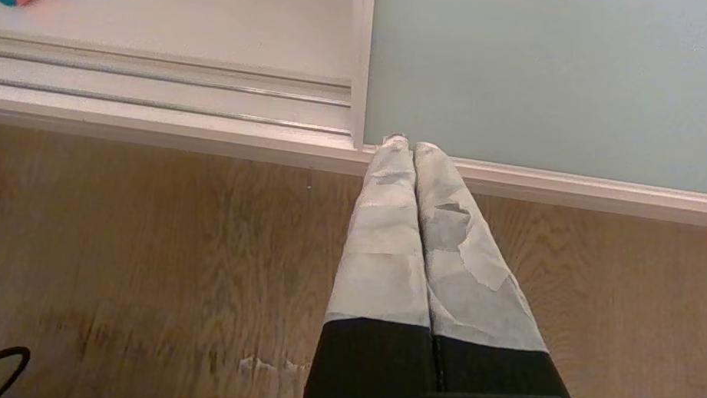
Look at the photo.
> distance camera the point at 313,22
693mm
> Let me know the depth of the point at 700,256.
702mm
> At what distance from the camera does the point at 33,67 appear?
677mm
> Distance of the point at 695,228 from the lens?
711mm
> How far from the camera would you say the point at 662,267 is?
695mm
